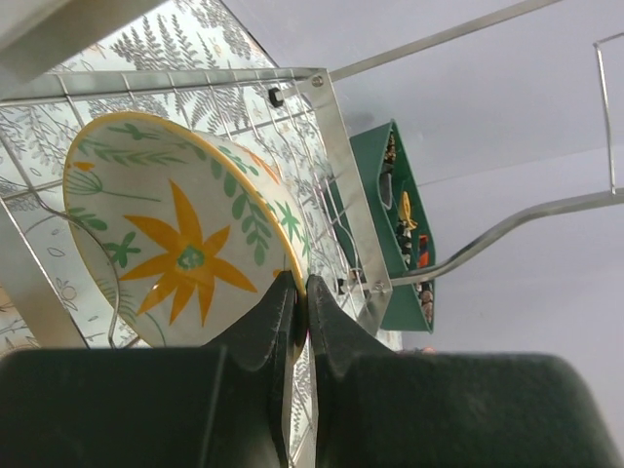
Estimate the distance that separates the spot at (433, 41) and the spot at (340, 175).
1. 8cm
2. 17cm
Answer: 2
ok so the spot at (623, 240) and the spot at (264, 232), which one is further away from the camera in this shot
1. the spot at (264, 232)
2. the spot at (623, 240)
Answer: 2
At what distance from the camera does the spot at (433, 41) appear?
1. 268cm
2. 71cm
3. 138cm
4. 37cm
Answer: 4
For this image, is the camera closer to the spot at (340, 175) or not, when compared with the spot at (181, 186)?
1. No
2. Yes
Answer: 1
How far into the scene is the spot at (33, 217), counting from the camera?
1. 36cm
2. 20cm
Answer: 2
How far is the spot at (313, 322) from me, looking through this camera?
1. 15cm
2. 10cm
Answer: 2
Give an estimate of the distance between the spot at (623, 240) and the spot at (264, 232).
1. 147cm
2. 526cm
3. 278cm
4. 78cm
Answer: 4
